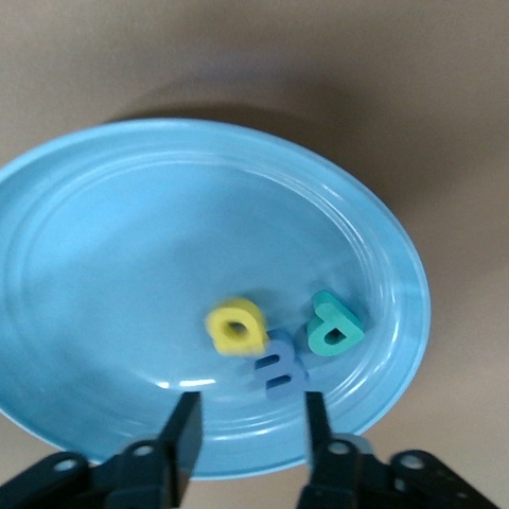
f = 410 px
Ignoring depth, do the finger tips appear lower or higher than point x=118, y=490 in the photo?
In the photo, the finger tips appear higher than point x=118, y=490.

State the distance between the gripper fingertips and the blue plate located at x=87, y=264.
Around 9.2 centimeters to the blue plate located at x=87, y=264.

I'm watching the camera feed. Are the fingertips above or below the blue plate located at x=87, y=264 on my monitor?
In the image, the fingertips are below the blue plate located at x=87, y=264.

